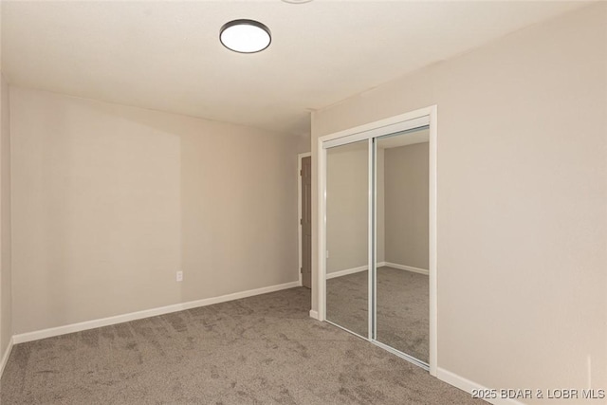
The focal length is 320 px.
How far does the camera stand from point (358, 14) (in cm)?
187

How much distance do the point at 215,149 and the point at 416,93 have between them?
270cm

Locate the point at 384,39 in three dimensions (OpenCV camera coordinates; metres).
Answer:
(0.54, -1.09, 2.15)

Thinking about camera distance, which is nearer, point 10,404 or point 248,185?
point 10,404

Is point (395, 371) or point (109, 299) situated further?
point (109, 299)

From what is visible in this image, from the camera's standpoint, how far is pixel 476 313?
2.26 metres

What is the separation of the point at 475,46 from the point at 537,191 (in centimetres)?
108

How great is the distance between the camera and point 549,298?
1.92 metres

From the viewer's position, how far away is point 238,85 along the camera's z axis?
2988 millimetres

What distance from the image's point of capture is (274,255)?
4957 mm

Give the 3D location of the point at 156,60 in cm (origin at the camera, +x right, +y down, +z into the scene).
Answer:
(-111, -108, 244)

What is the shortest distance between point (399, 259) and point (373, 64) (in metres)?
1.69

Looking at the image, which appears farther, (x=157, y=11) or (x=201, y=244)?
(x=201, y=244)

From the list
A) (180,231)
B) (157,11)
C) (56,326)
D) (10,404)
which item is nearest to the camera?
(157,11)

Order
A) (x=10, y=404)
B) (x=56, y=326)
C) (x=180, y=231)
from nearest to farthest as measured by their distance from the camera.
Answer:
1. (x=10, y=404)
2. (x=56, y=326)
3. (x=180, y=231)

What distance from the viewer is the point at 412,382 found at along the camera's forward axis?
2.42 metres

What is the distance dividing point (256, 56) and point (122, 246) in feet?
8.62

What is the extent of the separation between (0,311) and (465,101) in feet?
12.9

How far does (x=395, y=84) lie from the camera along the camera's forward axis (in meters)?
2.83

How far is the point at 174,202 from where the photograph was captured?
4008 millimetres

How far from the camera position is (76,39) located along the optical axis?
2.13m

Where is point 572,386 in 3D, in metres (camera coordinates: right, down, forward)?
(1.52, 1.04, 1.83)

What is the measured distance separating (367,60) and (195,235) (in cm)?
297
